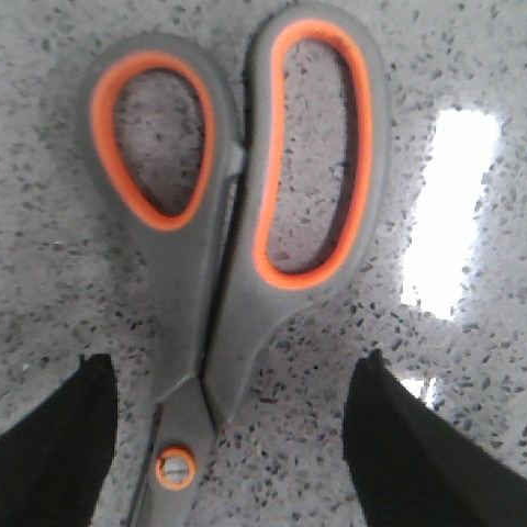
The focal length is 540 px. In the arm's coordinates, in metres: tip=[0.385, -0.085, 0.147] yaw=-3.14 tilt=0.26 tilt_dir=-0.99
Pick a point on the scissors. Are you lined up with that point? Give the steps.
Scissors: at (223, 301)
Where the gripper would land: (242, 361)
Gap right in the picture ~ -0.005 m
Gap up in the picture ~ 0.015 m
Picture right, in the arm's axes = (cos(yaw), sin(yaw)) = (cos(-3.14), sin(-3.14)) = (-1.000, -0.002)
Picture up, in the arm's axes = (-sin(yaw), cos(yaw)) = (0.002, -1.000)
Move = gap right * picture right + gap up * picture up = -0.005 * (-1.000, -0.002) + 0.015 * (0.002, -1.000) = (0.005, -0.015) m
Target = tip + move = (0.385, -0.085) + (0.005, -0.015) = (0.390, -0.100) m
Length of the move = sqrt(0.005**2 + (-0.015)**2) = 0.016 m
Lined up (within 0.02 m)? 0.016 < 0.02, so yes
